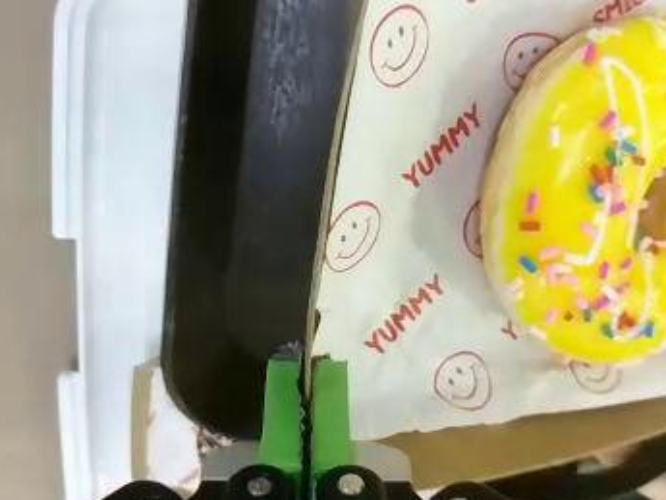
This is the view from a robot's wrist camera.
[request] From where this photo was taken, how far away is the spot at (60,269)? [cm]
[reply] 45.4 cm
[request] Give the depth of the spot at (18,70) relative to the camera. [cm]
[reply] 41.2 cm
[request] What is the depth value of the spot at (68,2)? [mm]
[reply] 375 mm
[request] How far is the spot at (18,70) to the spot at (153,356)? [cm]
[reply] 21.3 cm
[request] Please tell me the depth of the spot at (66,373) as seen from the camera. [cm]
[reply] 45.3 cm
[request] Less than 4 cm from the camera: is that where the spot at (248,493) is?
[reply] no
